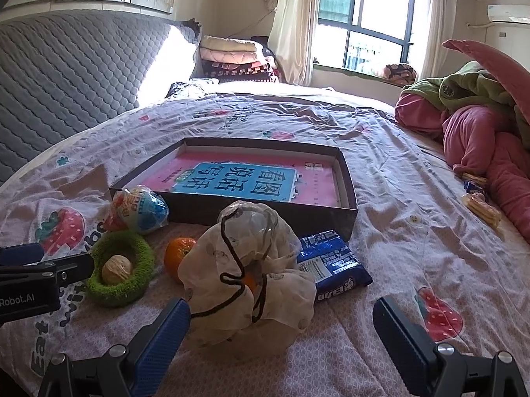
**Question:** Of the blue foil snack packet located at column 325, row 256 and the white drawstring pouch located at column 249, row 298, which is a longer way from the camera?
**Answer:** The blue foil snack packet.

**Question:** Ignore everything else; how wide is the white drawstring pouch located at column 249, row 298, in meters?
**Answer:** Around 0.075 meters, I'd say.

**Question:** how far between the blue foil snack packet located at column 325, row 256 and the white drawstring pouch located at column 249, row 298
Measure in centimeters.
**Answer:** Approximately 9.4 centimeters.

